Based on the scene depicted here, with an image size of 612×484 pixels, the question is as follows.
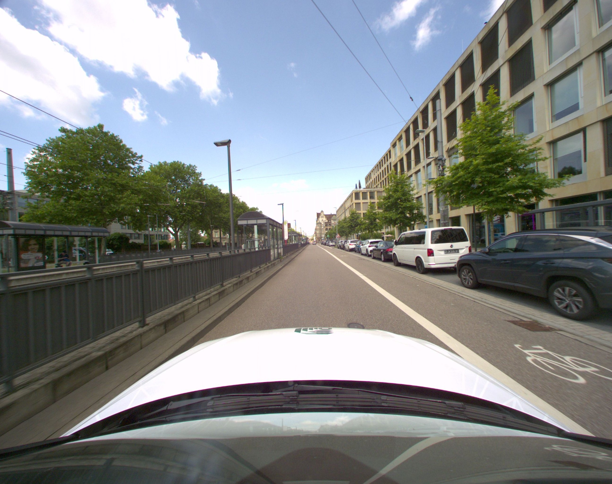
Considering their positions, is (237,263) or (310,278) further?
(310,278)

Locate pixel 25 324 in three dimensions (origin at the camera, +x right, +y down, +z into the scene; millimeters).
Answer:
(-2480, 715, 1992)

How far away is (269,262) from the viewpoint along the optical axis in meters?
12.7

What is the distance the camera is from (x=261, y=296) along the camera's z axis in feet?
21.7

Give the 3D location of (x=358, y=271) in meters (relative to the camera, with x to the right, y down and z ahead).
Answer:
(2.42, 1.52, 11.48)

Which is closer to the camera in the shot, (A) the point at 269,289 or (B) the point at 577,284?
(B) the point at 577,284

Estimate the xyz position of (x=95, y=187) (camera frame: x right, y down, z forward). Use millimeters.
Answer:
(-23248, -5735, 24802)

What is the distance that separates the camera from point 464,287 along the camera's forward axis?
7.11m

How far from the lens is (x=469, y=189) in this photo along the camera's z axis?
1320 cm

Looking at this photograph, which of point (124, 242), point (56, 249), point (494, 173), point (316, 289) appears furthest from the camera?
point (124, 242)

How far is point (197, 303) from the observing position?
4.64 metres

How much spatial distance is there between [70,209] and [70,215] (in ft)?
1.95

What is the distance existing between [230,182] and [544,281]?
8.56 meters

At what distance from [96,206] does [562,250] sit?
3631 centimetres

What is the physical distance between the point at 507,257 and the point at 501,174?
10.5 metres

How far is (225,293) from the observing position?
5.97 meters

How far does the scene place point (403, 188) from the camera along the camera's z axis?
22979mm

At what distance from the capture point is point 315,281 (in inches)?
347

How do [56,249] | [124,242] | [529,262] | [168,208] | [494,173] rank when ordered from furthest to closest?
1. [124,242]
2. [168,208]
3. [56,249]
4. [494,173]
5. [529,262]

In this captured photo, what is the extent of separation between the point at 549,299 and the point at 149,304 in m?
7.27

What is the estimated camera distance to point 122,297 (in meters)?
3.02

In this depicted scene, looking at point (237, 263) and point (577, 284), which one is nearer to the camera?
point (577, 284)

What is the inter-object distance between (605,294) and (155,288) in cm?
722
